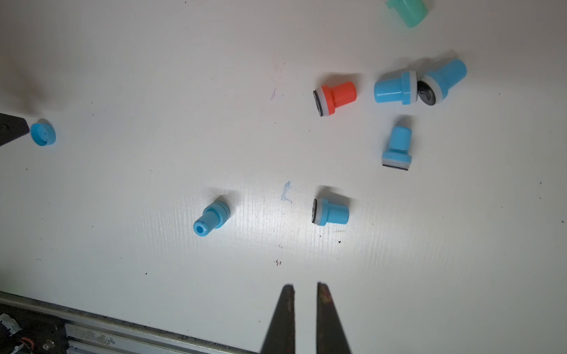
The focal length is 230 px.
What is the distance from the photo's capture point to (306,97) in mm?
226

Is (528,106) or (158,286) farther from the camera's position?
(158,286)

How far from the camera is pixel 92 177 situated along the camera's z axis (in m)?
0.308

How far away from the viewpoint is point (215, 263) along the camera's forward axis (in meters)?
0.300

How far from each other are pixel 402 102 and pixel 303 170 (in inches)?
4.41

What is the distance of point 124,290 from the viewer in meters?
0.346

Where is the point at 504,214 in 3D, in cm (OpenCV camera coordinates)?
(21.8, 3.5, 20.8)

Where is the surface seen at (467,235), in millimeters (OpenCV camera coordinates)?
(189, 56, 221)

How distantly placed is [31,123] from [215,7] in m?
0.268

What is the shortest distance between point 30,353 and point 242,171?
1.524 ft

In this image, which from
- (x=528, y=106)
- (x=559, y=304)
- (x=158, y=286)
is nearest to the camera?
(x=528, y=106)

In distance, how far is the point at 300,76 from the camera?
22.2cm

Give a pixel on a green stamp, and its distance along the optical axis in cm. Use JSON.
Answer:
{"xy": [406, 1], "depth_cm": 17.2}

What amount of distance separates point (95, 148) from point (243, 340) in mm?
291

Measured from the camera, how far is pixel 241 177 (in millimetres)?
263

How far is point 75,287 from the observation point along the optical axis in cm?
36.6

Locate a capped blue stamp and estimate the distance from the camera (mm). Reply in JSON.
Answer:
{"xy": [211, 219], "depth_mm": 256}

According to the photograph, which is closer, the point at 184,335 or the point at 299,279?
the point at 299,279

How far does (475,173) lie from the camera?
0.675 ft
